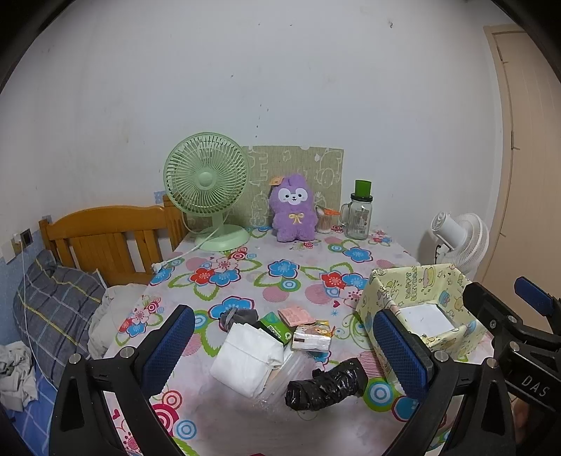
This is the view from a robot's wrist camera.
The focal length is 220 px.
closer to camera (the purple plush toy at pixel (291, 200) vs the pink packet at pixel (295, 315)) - The pink packet
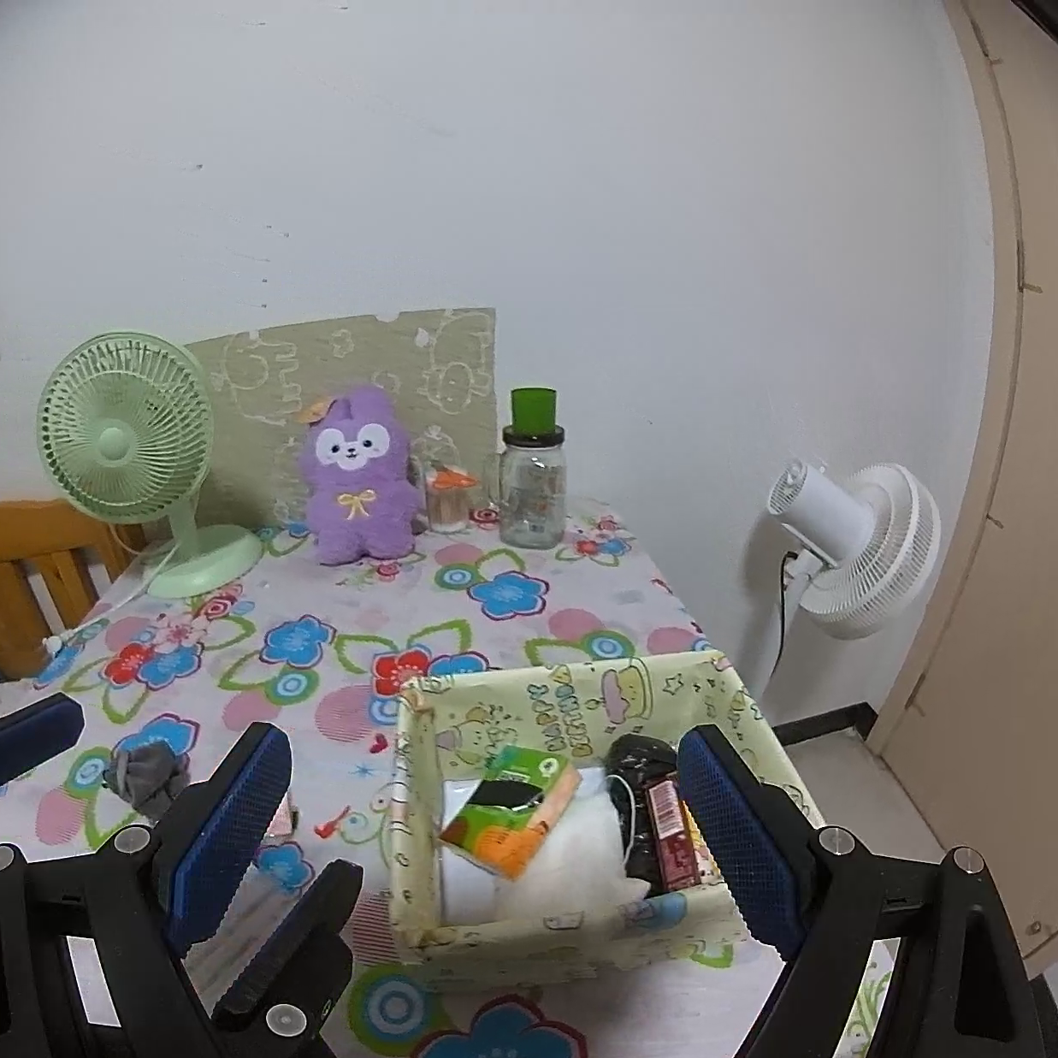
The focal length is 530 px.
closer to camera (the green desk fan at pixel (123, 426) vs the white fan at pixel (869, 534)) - The green desk fan
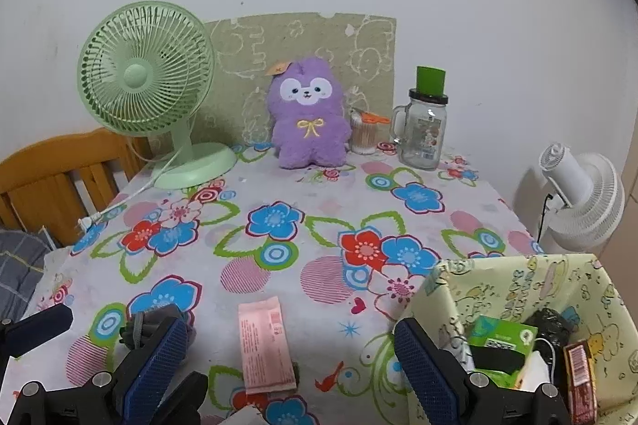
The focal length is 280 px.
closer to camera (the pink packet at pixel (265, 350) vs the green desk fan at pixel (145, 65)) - The pink packet
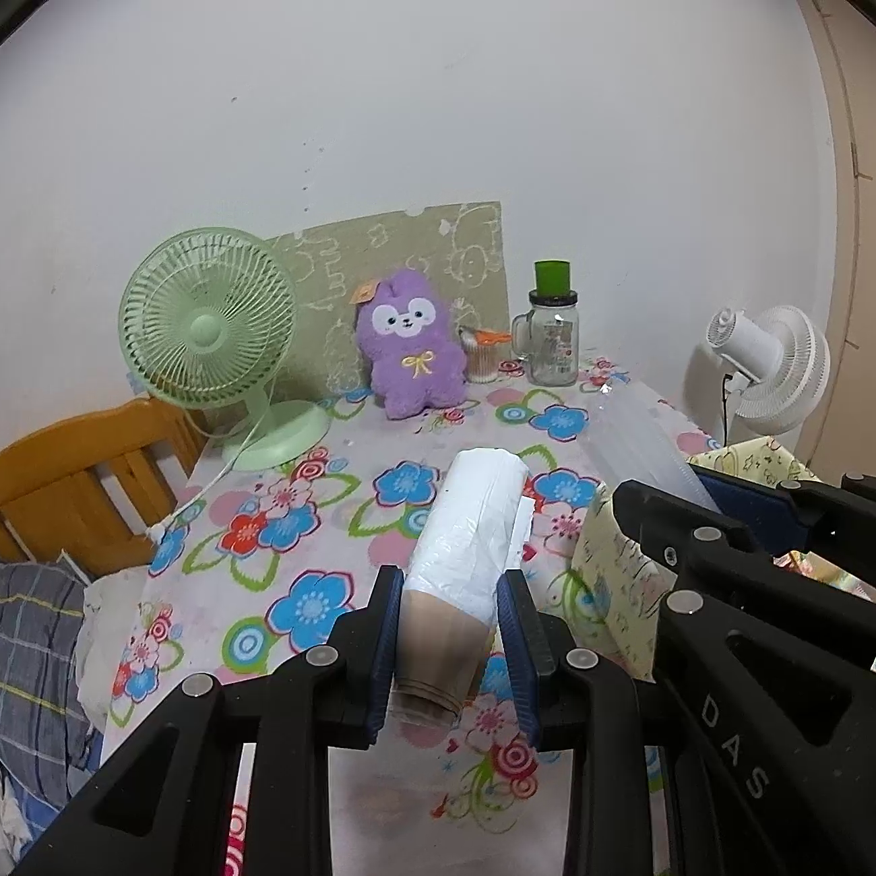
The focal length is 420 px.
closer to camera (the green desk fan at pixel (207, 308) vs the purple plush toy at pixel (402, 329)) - The green desk fan
